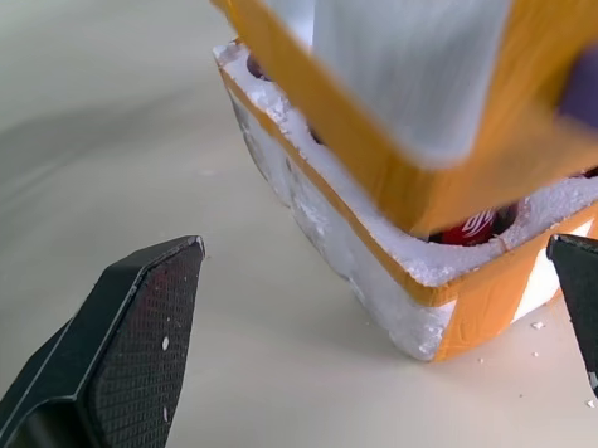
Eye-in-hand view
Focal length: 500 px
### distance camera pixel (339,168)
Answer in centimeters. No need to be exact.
Around 26 cm.

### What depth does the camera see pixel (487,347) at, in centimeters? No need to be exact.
Its depth is about 28 cm.

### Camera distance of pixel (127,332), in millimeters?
Depth: 68 mm.

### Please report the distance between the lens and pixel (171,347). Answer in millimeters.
Pixel (171,347) sits about 83 mm away.

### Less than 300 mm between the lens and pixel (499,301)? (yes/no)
Yes

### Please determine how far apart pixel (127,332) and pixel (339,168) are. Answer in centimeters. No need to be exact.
21 cm

